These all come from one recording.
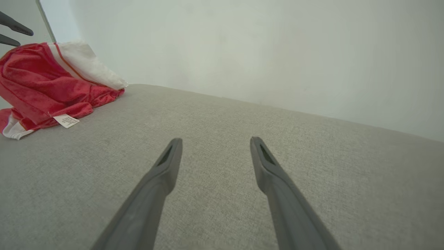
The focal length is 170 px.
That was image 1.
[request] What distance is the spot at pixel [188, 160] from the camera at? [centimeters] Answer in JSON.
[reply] {"answer_cm": 20.2}
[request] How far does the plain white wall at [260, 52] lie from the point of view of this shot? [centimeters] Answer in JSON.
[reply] {"answer_cm": 48.3}
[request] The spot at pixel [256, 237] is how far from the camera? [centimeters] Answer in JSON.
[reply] {"answer_cm": 13.1}
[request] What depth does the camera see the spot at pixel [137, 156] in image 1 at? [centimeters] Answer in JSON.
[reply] {"answer_cm": 21.3}
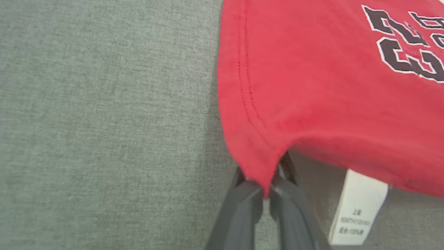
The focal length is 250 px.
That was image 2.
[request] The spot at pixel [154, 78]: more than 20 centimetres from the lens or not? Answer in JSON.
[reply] {"answer": false}
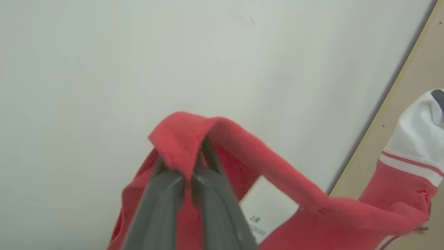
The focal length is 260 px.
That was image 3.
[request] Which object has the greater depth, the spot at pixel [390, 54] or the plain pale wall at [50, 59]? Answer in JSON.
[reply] {"answer": "spot at pixel [390, 54]"}
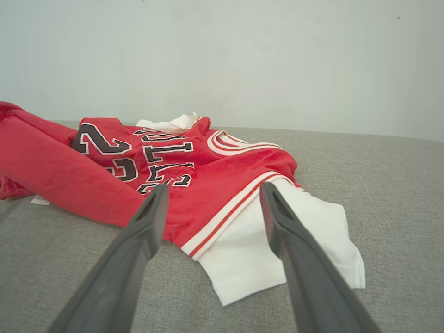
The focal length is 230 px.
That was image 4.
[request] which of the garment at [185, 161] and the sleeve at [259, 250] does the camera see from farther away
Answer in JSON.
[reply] {"answer": "garment"}
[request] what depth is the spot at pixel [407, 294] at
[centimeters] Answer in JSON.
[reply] {"answer_cm": 16.6}
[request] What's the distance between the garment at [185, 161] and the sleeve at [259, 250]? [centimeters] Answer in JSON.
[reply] {"answer_cm": 15.5}
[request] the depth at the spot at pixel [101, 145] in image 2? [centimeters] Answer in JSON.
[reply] {"answer_cm": 12.5}
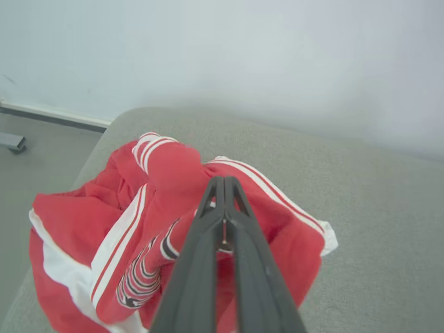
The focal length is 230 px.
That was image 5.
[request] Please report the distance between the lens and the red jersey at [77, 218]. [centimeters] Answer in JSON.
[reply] {"answer_cm": 23.8}
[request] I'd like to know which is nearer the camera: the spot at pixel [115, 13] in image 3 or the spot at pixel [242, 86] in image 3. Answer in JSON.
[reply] {"answer": "spot at pixel [115, 13] in image 3"}
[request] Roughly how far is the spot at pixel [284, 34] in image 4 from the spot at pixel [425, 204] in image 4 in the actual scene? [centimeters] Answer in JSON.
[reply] {"answer_cm": 46.6}
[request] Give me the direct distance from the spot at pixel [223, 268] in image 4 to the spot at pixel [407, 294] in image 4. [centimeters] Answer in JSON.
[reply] {"answer_cm": 14.8}
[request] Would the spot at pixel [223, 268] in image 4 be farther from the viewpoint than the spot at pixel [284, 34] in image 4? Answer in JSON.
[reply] {"answer": false}
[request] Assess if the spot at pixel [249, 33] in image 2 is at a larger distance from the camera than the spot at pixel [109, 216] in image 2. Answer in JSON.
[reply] {"answer": true}
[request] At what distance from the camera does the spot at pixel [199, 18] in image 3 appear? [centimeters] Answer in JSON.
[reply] {"answer_cm": 50.2}
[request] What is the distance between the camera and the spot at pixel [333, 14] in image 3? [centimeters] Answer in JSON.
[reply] {"answer_cm": 77.4}
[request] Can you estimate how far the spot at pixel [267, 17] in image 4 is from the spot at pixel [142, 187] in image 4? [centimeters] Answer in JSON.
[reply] {"answer_cm": 49.2}
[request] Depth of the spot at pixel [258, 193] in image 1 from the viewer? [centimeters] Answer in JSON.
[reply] {"answer_cm": 16.1}
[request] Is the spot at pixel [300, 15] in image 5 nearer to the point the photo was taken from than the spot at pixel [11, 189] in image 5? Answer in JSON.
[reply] {"answer": true}
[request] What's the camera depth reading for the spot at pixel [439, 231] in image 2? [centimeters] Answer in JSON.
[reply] {"answer_cm": 14.9}
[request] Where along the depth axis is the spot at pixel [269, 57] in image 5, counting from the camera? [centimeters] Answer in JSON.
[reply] {"answer_cm": 46.2}
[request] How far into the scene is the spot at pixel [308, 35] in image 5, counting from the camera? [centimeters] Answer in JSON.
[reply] {"answer_cm": 41.9}
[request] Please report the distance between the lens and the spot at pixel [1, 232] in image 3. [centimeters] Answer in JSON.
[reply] {"answer_cm": 38.7}
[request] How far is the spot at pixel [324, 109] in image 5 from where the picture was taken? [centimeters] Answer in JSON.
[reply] {"answer_cm": 54.6}
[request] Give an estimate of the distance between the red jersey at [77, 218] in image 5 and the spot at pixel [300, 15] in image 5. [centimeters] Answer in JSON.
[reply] {"answer_cm": 46.6}
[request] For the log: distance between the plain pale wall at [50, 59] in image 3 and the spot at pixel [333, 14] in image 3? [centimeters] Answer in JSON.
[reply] {"answer_cm": 74.5}
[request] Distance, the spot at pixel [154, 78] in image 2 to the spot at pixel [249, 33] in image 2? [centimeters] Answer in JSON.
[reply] {"answer_cm": 7.5}
